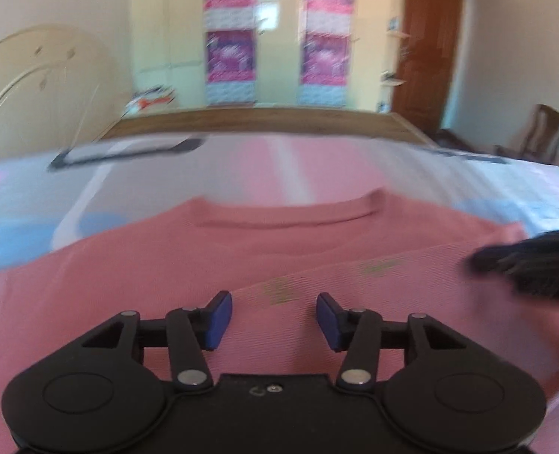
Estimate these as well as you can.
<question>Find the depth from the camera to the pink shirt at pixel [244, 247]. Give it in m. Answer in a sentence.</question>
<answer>The pink shirt at pixel [244, 247] appears at a camera distance of 0.198 m.</answer>
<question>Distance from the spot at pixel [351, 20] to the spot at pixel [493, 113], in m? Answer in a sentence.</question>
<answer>The distance of the spot at pixel [493, 113] from the spot at pixel [351, 20] is about 1.683 m.</answer>
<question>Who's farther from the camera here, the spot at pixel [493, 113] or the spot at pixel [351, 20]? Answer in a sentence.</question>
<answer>From the camera's viewpoint, the farther of the spot at pixel [493, 113] and the spot at pixel [351, 20] is the spot at pixel [493, 113].</answer>
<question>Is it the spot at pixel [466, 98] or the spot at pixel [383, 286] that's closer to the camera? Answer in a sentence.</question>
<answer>In this photo, of the spot at pixel [466, 98] and the spot at pixel [383, 286], the one closer to the camera is the spot at pixel [383, 286].</answer>
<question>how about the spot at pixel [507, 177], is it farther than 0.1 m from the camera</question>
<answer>Yes.</answer>
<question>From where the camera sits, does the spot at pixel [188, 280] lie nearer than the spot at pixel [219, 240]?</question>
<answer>Yes.</answer>
